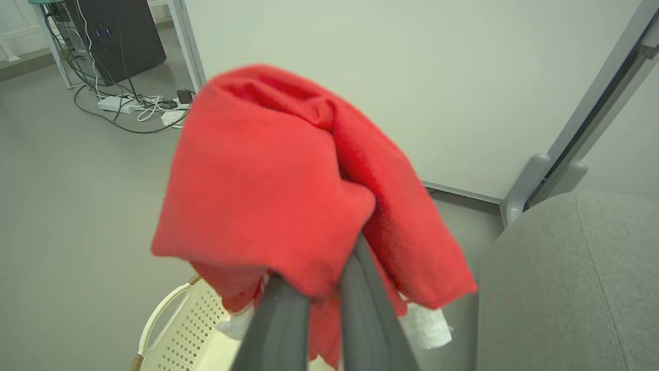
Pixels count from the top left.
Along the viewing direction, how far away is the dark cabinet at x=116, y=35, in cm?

139.0 centimeters.

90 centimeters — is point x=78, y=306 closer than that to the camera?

Yep.

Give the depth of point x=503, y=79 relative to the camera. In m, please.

0.505 meters.

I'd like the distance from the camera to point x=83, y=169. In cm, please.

88.8 centimeters.

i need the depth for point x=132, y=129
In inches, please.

42.8 inches.

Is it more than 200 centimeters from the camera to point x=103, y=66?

Nope.

